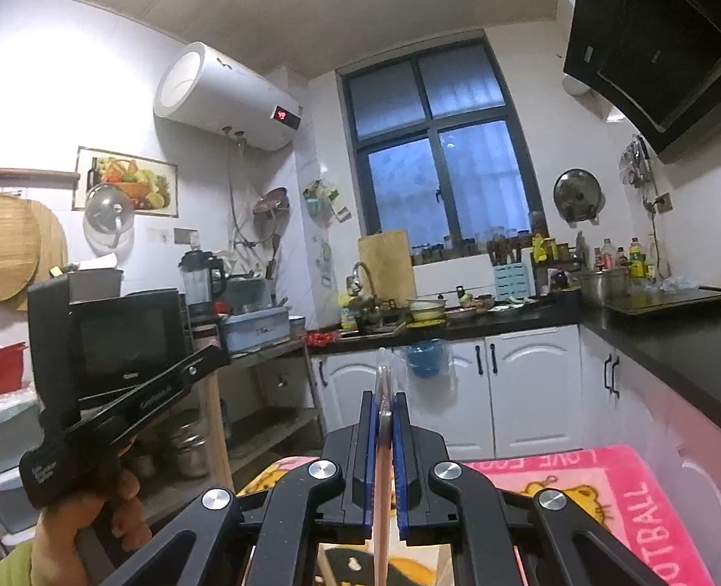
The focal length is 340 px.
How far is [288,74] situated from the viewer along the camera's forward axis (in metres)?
2.06

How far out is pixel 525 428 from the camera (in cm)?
128.0

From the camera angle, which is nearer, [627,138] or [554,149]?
[627,138]

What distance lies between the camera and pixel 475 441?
1382 millimetres

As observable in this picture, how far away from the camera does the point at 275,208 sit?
1.91 meters

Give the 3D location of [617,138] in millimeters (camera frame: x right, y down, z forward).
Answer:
(1428, -925, 1374)

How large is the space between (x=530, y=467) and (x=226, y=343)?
3.770 feet

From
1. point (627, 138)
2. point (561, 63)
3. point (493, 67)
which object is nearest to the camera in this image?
point (627, 138)

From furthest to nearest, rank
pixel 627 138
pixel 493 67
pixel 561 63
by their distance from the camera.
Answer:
pixel 493 67 > pixel 561 63 > pixel 627 138

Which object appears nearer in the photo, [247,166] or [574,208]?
[574,208]

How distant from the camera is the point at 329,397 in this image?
164.9cm

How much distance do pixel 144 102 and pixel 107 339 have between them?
1.28 meters

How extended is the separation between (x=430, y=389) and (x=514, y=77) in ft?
6.48

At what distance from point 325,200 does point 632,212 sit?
74.07 inches

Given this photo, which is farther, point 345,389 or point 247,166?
point 247,166

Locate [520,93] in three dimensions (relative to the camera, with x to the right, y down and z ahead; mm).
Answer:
(972, -1287, 1700)

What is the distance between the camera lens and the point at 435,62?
204.1 centimetres

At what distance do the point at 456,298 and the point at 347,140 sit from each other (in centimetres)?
130.8

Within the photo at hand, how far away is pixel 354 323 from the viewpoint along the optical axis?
2041 millimetres

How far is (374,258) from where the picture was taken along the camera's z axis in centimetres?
208.0

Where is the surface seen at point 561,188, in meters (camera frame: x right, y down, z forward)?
(1.106, -0.607, 1.600)

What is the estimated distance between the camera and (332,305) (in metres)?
2.14

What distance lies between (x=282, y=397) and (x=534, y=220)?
1.74 meters
